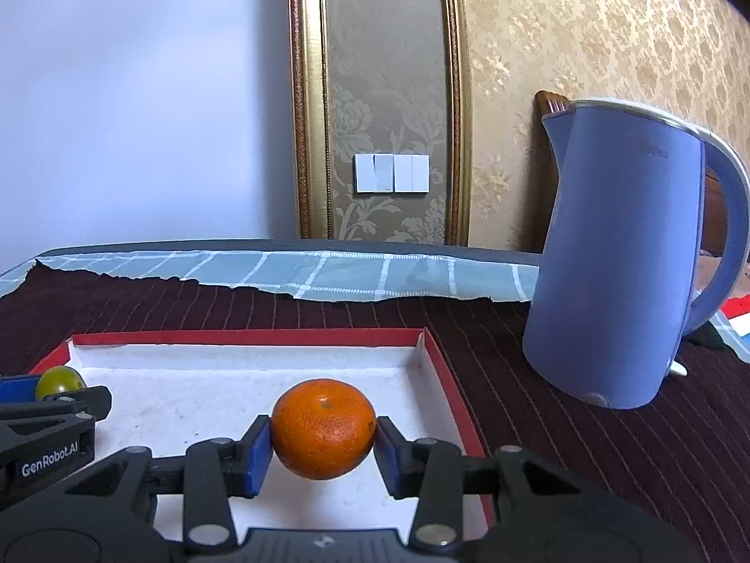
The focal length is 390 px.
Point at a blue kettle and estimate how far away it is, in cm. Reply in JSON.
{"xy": [615, 303], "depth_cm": 21.7}
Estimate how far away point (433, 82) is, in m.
0.719
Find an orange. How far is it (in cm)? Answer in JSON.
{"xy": [322, 420], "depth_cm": 12.5}
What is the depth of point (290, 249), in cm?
60.7
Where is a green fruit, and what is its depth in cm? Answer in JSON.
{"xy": [56, 380], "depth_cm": 16.6}
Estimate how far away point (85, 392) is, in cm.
16.2
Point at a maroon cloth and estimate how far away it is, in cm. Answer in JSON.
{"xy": [644, 444], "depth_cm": 19.6}
